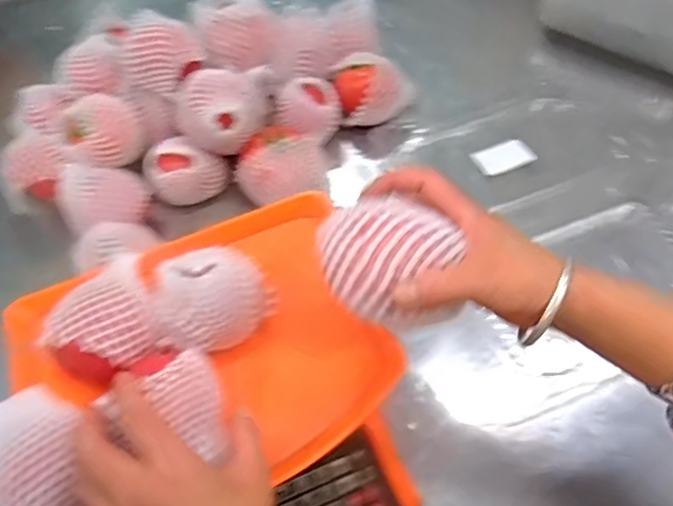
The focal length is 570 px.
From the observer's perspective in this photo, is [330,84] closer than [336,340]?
No

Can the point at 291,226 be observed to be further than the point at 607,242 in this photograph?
No

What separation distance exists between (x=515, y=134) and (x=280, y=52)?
0.299 metres

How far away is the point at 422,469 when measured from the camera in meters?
0.567

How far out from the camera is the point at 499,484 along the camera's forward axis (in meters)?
0.569

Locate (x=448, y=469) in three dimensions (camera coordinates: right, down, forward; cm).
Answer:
(11.2, 21.7, 57.2)

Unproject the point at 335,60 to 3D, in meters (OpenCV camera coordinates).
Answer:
(-0.002, -0.231, 0.688)

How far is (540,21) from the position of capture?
2.546 ft

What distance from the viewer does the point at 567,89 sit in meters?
0.717

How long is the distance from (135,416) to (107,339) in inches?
3.79

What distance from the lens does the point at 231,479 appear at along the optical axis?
325 mm

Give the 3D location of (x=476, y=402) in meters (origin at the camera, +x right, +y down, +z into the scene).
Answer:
(0.178, 0.191, 0.729)

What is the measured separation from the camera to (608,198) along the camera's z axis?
639 millimetres

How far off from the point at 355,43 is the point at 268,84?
12.5 cm

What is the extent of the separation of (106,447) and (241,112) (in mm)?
364

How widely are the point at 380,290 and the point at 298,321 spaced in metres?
0.138

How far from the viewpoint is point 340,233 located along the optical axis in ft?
1.141

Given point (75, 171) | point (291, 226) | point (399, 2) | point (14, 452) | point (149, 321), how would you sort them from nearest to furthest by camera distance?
point (14, 452) → point (149, 321) → point (291, 226) → point (75, 171) → point (399, 2)

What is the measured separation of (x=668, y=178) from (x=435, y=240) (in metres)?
0.449

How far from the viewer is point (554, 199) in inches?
25.37

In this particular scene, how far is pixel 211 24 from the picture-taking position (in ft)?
2.109

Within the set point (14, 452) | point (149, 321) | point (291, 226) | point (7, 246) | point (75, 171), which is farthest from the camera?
point (7, 246)
